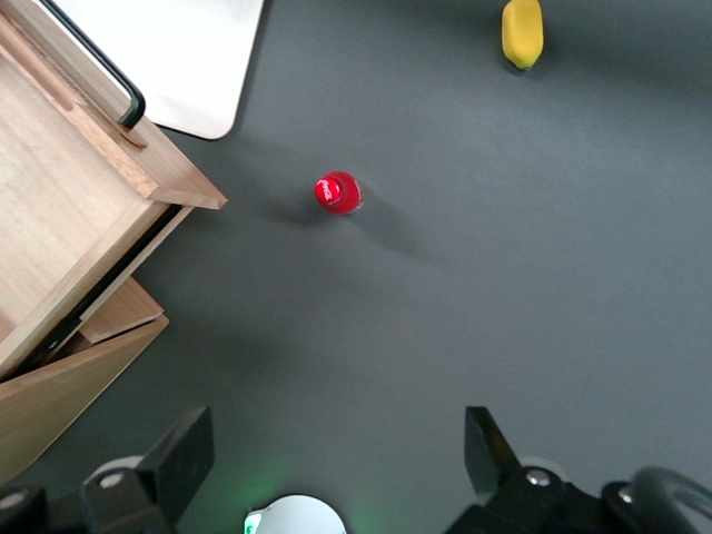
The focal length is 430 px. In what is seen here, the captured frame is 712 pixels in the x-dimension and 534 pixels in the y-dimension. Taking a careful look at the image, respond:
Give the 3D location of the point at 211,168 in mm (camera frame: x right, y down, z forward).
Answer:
(-223, -148, 639)

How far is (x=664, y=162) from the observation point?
59.2 centimetres

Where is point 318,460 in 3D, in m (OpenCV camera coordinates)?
(-0.069, 0.312, 0.692)

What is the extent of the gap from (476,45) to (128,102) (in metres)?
0.451

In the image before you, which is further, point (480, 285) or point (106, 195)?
point (480, 285)

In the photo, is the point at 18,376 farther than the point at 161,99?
No

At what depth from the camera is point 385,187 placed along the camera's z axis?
62.5 centimetres

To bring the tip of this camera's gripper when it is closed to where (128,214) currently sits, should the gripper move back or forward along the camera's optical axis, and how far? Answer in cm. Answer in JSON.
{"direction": "forward", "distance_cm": 21.6}

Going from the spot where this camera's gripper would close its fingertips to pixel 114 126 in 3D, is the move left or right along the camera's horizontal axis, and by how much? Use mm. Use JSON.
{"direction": "left", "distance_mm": 197}

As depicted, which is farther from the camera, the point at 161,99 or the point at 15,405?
the point at 161,99

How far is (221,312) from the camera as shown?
0.670 metres

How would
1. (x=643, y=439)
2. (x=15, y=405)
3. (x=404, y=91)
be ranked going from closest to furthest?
(x=15, y=405) < (x=404, y=91) < (x=643, y=439)

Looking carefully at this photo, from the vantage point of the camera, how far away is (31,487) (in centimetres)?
9.7

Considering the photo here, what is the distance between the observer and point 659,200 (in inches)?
23.61

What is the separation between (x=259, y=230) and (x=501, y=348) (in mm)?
405

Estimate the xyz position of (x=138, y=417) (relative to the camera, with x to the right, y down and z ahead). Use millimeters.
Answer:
(-370, 250, 706)

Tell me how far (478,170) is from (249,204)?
13.36 inches

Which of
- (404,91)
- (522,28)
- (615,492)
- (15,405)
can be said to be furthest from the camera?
(404,91)

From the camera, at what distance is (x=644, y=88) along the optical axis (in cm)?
58.1

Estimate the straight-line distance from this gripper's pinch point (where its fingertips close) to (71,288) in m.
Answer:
0.337

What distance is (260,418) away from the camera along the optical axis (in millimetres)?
690

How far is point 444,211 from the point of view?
0.624 m

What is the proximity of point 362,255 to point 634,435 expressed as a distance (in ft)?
1.636

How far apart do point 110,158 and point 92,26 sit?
438mm

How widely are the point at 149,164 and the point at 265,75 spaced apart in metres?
0.319

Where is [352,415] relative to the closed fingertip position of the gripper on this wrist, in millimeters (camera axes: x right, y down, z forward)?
(-5, 181, 522)

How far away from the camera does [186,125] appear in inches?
24.78
